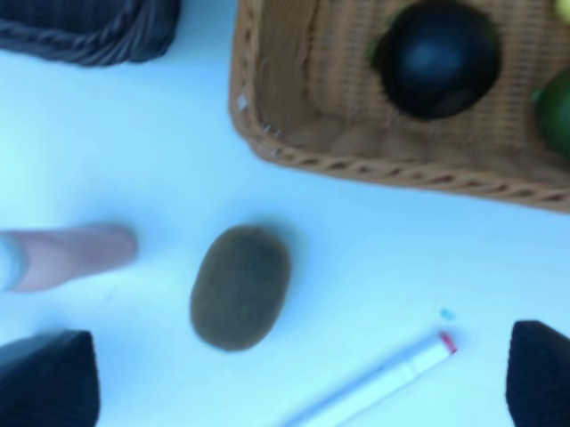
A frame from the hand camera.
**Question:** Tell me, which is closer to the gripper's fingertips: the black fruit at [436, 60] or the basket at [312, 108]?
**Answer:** The black fruit

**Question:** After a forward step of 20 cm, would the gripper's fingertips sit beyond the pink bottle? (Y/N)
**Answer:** Y

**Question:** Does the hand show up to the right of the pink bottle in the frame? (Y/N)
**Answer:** Y

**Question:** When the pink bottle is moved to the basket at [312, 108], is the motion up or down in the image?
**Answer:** Up

